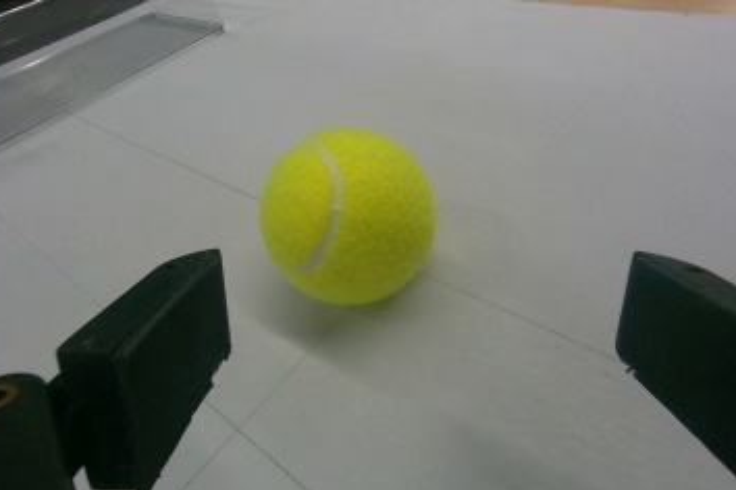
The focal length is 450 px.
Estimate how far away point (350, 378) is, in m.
0.17
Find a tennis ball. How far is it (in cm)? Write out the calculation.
Location: (348, 206)
Edge pixels: (347, 129), (347, 304)
Span in pixels = 304 - 129 = 175 px
Actual span: about 6.2 cm
Depth = focal length * actual span / span in pixels = 450 * 6.2 / 175 = 15.9 cm
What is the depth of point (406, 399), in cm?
15.7
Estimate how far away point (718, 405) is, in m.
0.07
